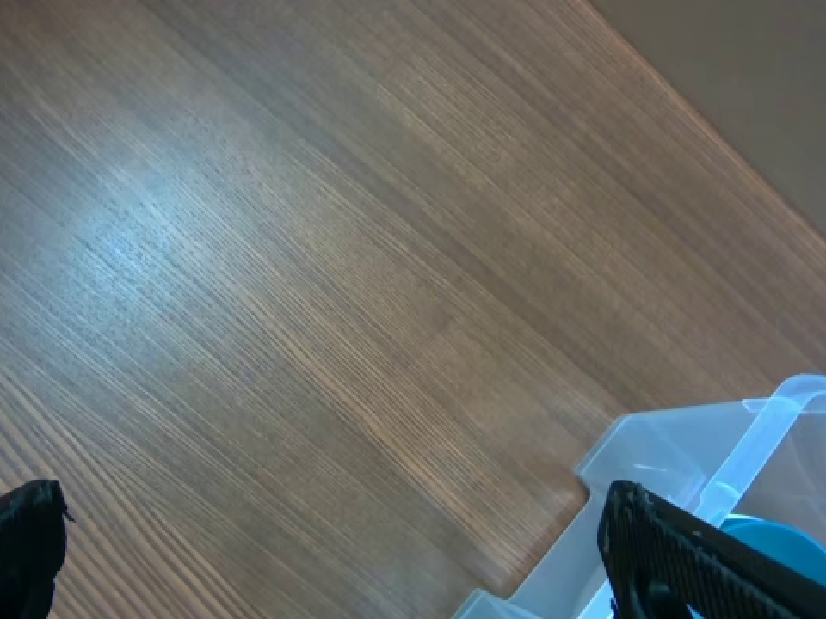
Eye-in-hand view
From the fingertips, the distance to the container at column 780, row 484 comes to 15 inches.
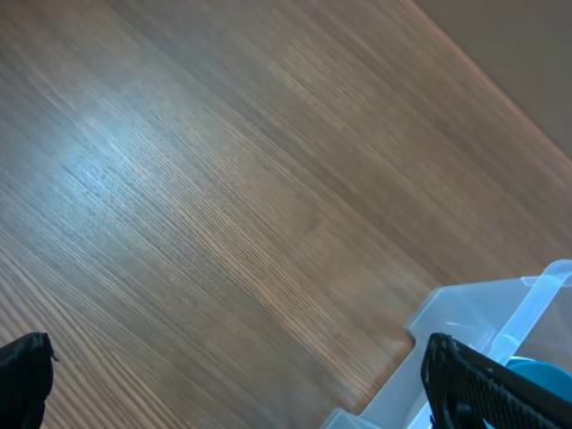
From the fingertips, the distance to the light blue bowl at column 555, row 380 comes to 15 inches.
